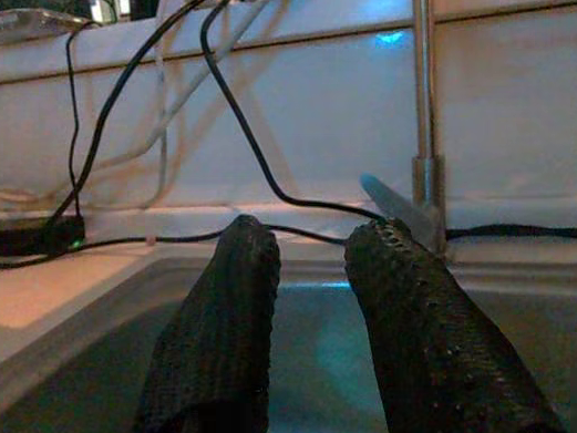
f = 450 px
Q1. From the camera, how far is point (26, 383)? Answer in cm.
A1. 27.8 cm

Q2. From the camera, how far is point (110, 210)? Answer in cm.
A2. 52.4 cm

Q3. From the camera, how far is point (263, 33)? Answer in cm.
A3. 40.2 cm

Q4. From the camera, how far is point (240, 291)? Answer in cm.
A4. 7.5 cm

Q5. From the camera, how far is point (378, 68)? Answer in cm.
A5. 38.6 cm

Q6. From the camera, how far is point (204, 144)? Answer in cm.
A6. 45.7 cm

